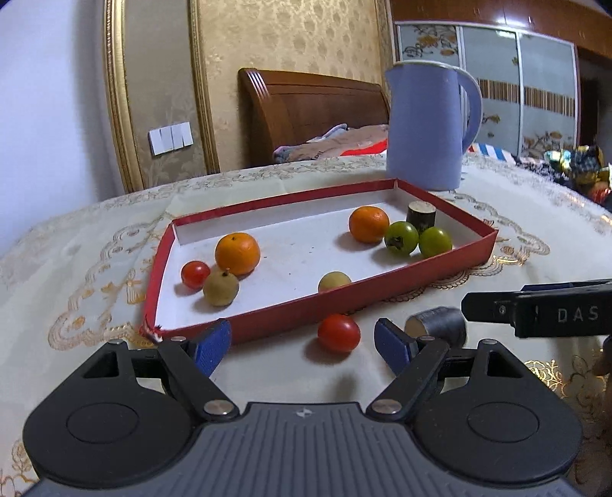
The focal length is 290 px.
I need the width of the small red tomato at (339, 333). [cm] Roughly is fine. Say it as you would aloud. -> three centimetres
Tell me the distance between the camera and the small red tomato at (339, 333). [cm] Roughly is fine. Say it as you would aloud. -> seventeen centimetres
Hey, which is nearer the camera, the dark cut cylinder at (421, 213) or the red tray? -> the dark cut cylinder
